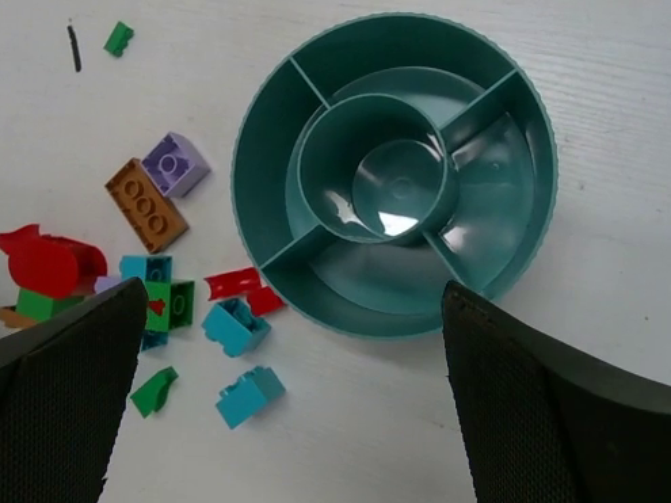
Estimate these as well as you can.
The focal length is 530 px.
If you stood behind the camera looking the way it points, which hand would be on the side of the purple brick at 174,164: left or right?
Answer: left
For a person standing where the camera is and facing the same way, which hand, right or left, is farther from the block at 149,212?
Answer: right
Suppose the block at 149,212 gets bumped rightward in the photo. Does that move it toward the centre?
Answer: yes
